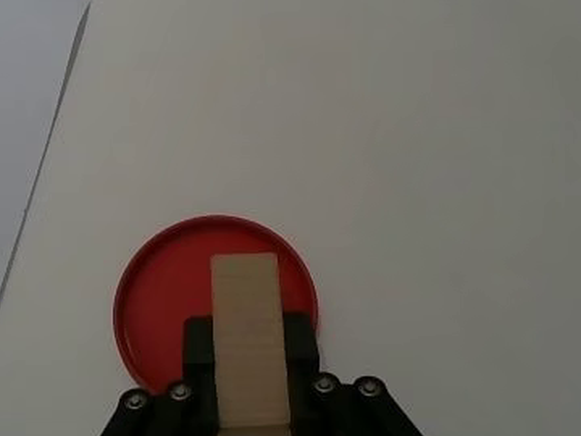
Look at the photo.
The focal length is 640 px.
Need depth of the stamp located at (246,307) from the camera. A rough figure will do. Its depth is about 7 in.
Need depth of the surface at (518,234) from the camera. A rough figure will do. Its depth is about 9 in.
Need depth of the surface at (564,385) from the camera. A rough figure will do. Its depth is about 8 in.
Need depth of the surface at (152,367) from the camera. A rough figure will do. Its depth is about 8 in.
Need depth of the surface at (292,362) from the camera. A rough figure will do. Its depth is about 6 in.
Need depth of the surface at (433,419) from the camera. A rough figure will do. Its depth is about 8 in.
